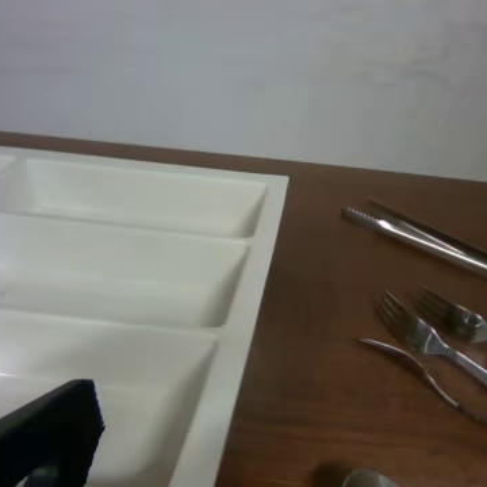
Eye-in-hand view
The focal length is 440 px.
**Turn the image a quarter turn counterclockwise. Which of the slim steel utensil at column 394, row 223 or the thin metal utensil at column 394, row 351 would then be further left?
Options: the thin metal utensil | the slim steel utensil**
the slim steel utensil

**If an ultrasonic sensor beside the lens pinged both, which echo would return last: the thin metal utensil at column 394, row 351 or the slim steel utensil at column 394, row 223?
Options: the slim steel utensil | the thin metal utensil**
the slim steel utensil

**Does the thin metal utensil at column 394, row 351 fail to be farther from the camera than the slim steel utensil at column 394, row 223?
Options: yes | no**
yes

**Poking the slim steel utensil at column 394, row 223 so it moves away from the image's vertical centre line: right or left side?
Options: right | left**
left

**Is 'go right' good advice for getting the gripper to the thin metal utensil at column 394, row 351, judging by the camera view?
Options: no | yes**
yes

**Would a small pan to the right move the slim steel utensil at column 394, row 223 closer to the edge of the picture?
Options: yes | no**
no

